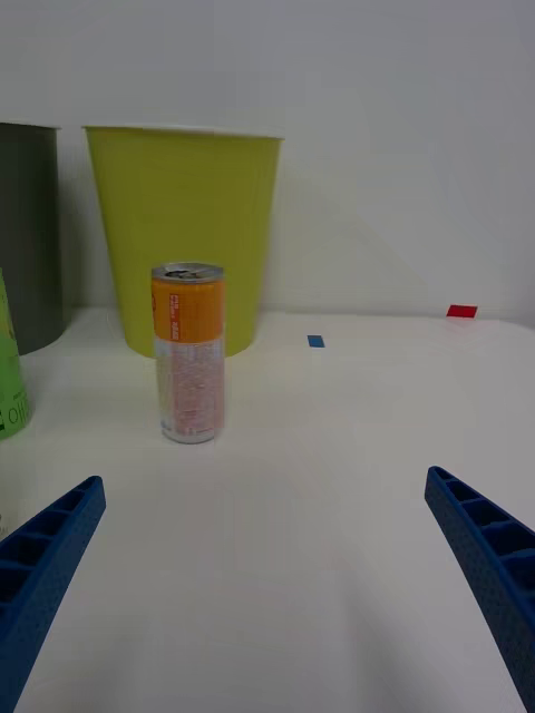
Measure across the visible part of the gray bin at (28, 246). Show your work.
Real span ≈ 22.7 cm
Opposite edges: (24, 125), (36, 349)
Span in pixels = √((36 - 24)² + (349 - 125)²) = 224 px
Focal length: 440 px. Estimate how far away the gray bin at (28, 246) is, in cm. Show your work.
Depth = focal length · real span / span in pixels = 440 · 22.7 / 224 = 44.6 cm
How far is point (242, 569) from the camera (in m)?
0.246
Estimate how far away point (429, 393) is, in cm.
44.2
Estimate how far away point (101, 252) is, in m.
0.587
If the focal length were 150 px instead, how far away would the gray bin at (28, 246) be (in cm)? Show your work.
Depth = focal length · real span / span in pixels = 150 · 22.7 / 224 = 15.2 cm
